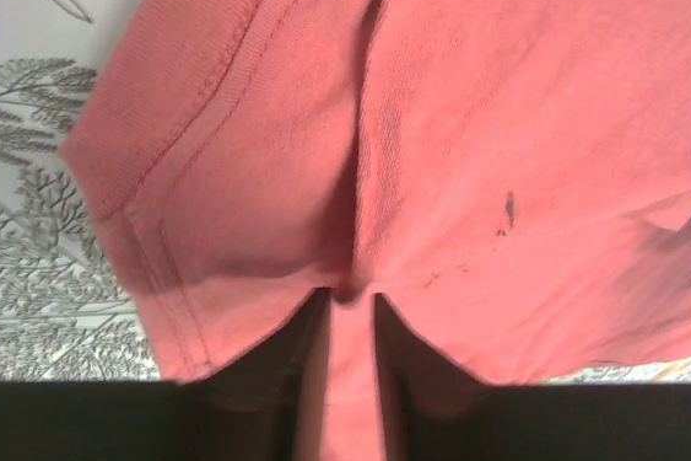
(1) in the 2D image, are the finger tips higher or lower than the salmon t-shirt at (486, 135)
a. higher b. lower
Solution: b. lower
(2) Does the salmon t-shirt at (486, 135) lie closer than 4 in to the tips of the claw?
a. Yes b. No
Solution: a. Yes
